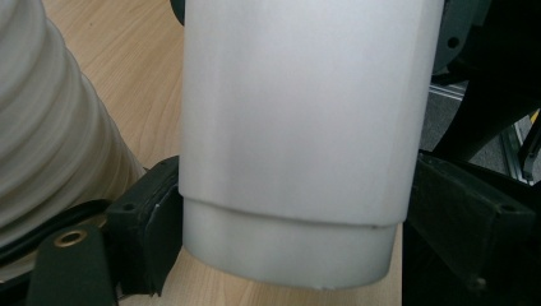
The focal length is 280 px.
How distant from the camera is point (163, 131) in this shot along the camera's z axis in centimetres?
27.0

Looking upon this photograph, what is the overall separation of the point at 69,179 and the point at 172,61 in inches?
9.78

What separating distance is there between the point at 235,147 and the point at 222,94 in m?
0.01

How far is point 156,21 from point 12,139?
1.070ft

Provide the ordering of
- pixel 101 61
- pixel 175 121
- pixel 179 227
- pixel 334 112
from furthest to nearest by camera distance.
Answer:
pixel 101 61
pixel 175 121
pixel 179 227
pixel 334 112

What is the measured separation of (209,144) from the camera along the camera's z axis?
6.5 cm

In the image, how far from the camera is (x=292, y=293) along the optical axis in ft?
0.70

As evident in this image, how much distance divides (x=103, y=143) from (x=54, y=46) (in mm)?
43

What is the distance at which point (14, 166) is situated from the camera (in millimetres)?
79

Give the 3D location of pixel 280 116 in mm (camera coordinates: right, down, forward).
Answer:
(2, -8, 58)

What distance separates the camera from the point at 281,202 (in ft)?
0.19

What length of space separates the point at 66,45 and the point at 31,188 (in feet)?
1.00

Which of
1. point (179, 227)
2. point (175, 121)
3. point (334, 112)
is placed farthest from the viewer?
point (175, 121)

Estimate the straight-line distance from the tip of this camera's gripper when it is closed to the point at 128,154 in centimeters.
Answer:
9.3

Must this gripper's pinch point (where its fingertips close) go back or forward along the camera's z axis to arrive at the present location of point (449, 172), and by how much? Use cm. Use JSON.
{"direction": "back", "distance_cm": 3.6}

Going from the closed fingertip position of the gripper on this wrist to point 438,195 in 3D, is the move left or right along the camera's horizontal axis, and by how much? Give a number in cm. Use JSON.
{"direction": "right", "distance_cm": 3.7}

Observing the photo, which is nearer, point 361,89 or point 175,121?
point 361,89

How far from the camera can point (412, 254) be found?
250mm

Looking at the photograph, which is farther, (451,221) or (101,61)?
(101,61)

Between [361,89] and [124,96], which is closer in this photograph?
[361,89]

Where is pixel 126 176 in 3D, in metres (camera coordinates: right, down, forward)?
(-0.074, 0.012, 0.142)

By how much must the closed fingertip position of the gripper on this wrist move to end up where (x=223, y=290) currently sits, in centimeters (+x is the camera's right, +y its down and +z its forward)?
(-4.5, 9.6, 9.5)

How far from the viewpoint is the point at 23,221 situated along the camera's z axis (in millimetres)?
94

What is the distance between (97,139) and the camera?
0.363ft

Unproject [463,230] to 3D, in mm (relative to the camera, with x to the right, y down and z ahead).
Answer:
(47, 19, 67)

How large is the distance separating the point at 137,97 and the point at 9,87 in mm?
231

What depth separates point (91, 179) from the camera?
110mm
